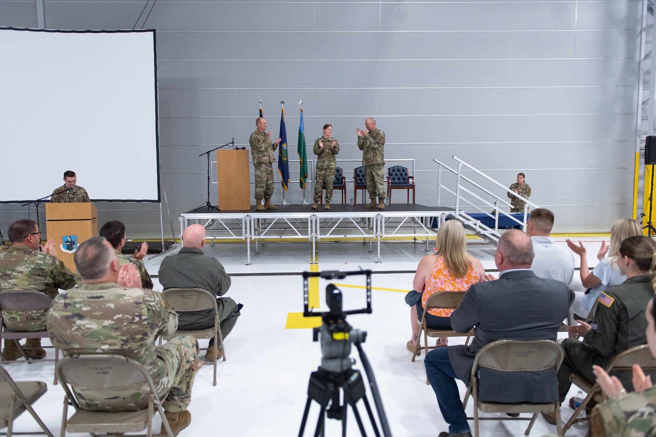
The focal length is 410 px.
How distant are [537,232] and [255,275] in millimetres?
4090

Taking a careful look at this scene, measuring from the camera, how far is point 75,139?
7648 millimetres

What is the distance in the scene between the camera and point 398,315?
4.27 metres

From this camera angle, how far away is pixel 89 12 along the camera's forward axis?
9.24m

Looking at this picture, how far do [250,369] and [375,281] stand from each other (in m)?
2.80

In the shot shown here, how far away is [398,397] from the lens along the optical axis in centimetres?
267

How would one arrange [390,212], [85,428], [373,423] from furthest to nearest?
1. [390,212]
2. [85,428]
3. [373,423]

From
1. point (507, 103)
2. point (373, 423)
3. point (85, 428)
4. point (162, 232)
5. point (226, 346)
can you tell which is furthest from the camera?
point (507, 103)

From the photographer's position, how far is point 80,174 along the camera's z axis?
7664 mm

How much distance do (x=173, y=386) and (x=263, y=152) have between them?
554 cm

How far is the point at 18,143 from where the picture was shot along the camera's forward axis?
7.59m

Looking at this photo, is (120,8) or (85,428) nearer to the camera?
(85,428)

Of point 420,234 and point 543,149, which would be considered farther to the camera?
point 543,149

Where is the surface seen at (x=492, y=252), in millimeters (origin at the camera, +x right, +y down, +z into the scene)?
(3189, 666, 7945)

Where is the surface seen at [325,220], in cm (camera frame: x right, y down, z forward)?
(-6, 5, 955)

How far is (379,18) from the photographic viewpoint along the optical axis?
30.7ft

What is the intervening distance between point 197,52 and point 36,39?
3.05 m

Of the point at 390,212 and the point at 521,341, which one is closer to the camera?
the point at 521,341

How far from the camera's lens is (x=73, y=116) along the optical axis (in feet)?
25.1

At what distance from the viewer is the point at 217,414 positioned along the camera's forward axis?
2506mm

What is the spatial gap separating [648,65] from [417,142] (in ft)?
18.3

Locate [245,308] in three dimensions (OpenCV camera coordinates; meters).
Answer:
(-0.92, 1.00, 4.57)

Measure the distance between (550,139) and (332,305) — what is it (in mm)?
10121
